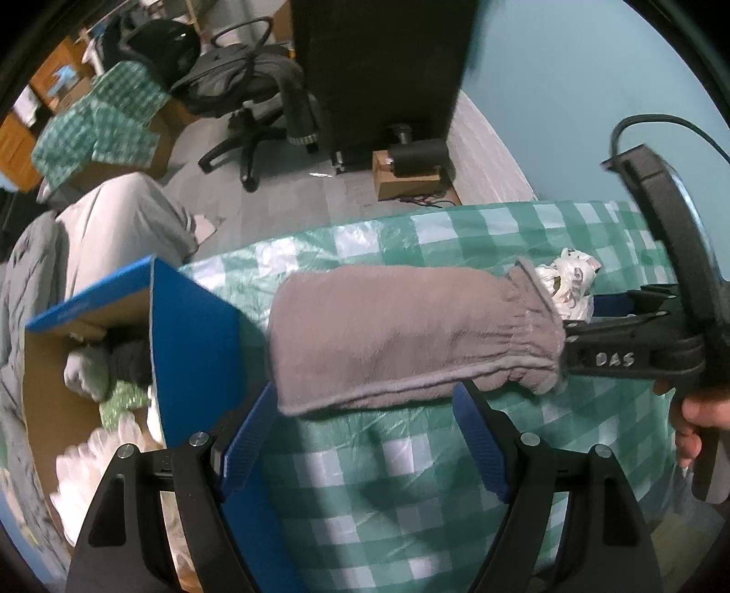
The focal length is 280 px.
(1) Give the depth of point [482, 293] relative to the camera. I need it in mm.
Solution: 153 mm.
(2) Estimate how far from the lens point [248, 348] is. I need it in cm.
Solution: 21.5 cm.
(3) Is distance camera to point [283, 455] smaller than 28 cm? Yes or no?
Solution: Yes.
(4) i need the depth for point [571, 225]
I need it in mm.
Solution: 236 mm.
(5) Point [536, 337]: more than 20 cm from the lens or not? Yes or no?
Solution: No.
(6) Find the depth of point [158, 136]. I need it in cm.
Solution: 89.8 cm.
